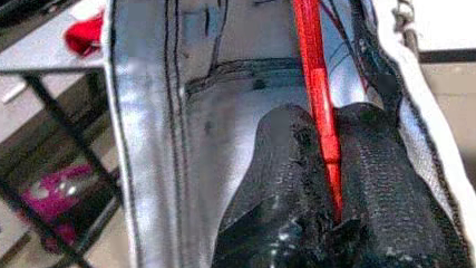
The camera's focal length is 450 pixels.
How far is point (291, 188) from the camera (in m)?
0.064
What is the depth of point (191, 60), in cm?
17.4
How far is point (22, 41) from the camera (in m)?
1.024
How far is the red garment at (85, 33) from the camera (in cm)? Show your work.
Real size ≈ 5.4 cm
Edges: (81, 21), (92, 51)
Size in pixels = √((92 − 81)² + (51 − 21)²) = 32 px
Depth = focal length × real size ÷ size in pixels = 450 × 5.4 ÷ 32 = 75.9 cm
